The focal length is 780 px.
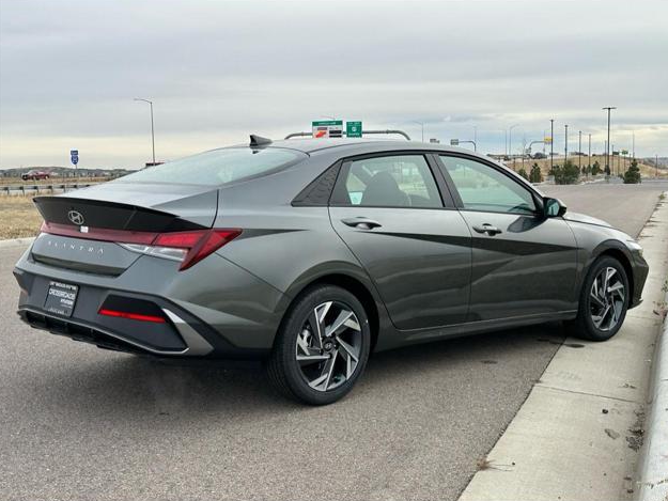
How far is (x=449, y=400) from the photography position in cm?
494

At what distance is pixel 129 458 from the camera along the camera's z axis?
3.96 m

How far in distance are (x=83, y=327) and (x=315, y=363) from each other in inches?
54.0

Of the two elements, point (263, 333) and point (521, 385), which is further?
point (521, 385)

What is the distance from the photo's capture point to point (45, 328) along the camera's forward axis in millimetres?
4680

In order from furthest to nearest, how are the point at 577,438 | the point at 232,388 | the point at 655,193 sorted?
the point at 655,193 > the point at 232,388 > the point at 577,438

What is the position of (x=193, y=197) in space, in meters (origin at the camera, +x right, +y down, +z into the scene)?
(-0.79, -0.30, 4.40)

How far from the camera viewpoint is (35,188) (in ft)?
142

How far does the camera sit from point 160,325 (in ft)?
13.6

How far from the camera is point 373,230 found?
495 centimetres

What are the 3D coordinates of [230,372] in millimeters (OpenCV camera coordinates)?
(-730, 858, 5518)

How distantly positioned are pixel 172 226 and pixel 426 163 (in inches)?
80.9

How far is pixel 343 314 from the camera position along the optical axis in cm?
478

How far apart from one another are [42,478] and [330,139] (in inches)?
116

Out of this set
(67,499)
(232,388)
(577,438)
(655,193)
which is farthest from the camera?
(655,193)

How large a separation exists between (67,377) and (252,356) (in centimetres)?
171

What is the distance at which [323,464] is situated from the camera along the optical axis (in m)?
3.91

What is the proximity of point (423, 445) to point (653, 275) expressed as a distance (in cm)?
712

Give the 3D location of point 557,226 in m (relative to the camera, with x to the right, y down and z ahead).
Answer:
(1.75, -0.18, 6.14)

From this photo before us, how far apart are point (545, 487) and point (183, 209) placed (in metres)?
2.34

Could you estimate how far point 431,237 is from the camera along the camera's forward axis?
206 inches

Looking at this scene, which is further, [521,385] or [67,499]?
[521,385]
